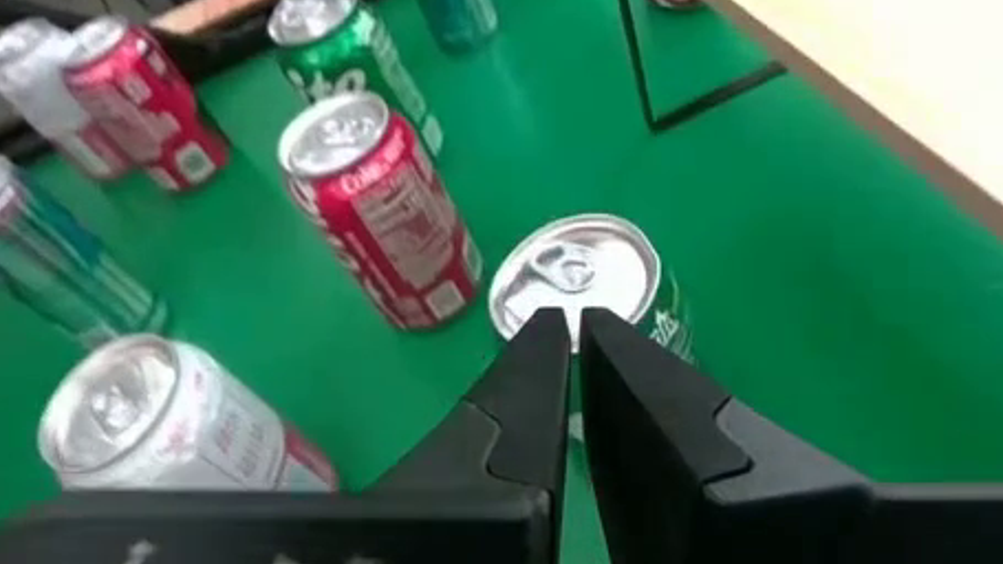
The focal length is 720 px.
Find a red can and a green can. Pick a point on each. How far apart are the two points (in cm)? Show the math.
Red can: at (126, 82), depth ≈ 47.6 cm
Green can: at (327, 29), depth ≈ 38.9 cm
Offset in the image plane ≈ 15.8 cm
Depth offset = 47.6 - 38.9 = 8.7 cm
Straight-line distance = √(offset in the image plane² + depth offset²) = √(15.8² + 8.7²) = 18.0 cm
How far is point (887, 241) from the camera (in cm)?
34.4
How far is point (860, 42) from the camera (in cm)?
22.7
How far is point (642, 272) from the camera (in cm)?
22.4
